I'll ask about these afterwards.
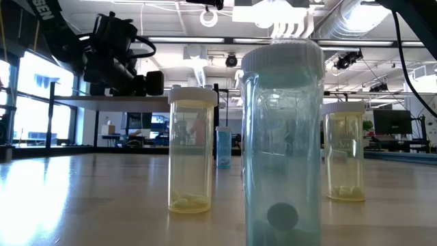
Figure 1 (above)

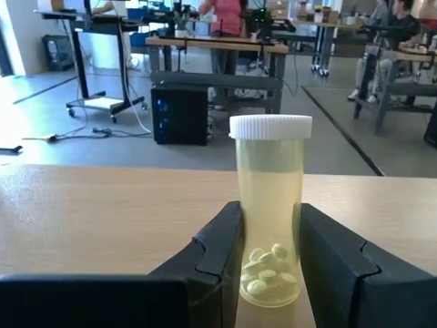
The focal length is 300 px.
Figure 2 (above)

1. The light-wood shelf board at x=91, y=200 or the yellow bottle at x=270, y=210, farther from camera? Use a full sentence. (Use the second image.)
Between the yellow bottle at x=270, y=210 and the light-wood shelf board at x=91, y=200, the one that lies farther from the camera is the light-wood shelf board.
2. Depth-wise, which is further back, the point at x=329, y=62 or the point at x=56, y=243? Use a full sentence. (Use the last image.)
Between the point at x=329, y=62 and the point at x=56, y=243, the one lying at greater depth is the point at x=329, y=62.
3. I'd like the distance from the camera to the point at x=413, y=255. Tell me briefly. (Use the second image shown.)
From the lens, the point at x=413, y=255 is about 0.12m away.
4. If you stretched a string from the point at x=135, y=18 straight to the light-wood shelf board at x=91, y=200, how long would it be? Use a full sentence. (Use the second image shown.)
Between the point at x=135, y=18 and the light-wood shelf board at x=91, y=200, the distance is 3.51m.
